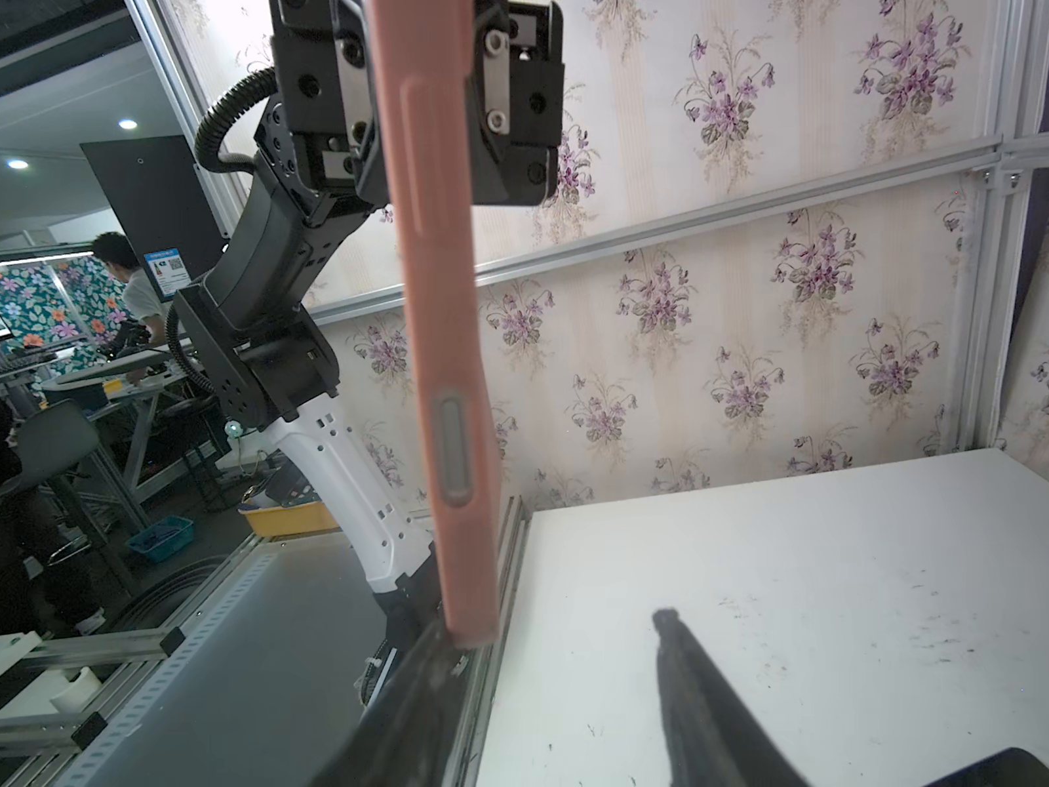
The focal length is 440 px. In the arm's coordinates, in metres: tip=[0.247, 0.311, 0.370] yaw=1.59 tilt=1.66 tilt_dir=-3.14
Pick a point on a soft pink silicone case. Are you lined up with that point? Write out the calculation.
Soft pink silicone case: at (421, 31)
Where the gripper would land if lowered straight down: (549, 642)
Offset right in the picture ≈ 0.005 m, after correcting for the viewing angle (in raw pixels, the point is left of the landing spot)
Offset up in the picture ≈ -0.004 m
Picture right, in the arm's axes = (cos(yaw), sin(yaw)) = (cos(1.59), sin(1.59)) = (-0.019, 1.000)
Picture up, in the arm's axes = (-sin(yaw), cos(yaw)) = (-1.000, -0.019)
Move = offset right * picture right + offset up * picture up = 0.005 * (-0.019, 1.000) + (-0.004) * (-1.000, -0.019) = (0.004, 0.005) m
New position = tip + move = (0.247, 0.311) + (0.004, 0.005) = (0.251, 0.316) m
Length of the move = sqrt(0.004^2 + 0.005^2) = 0.006 m
Lined up (within 0.02 m)? 0.006 < 0.02, so yes
